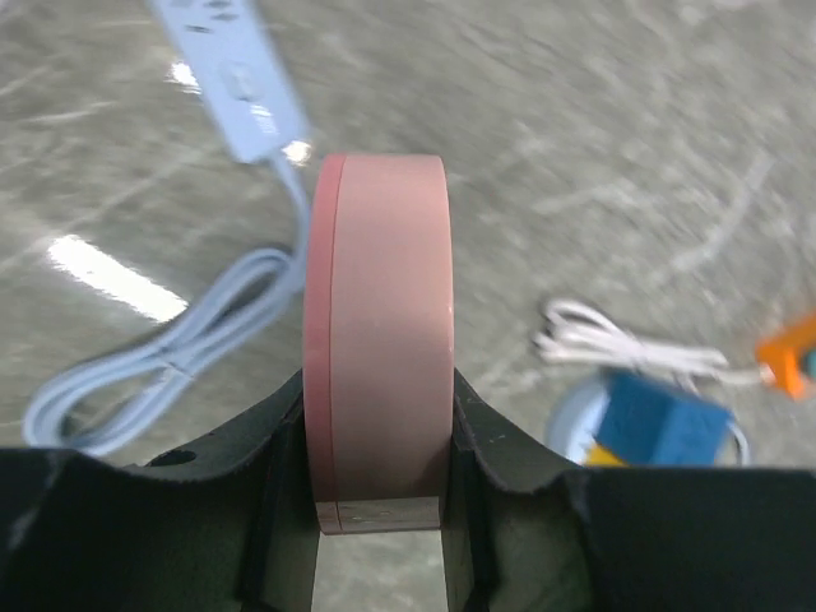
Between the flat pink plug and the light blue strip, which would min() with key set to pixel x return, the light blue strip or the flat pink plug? The light blue strip.
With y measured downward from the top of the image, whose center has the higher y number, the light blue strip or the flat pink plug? The flat pink plug.
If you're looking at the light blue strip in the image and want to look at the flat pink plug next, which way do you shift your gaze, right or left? Right.
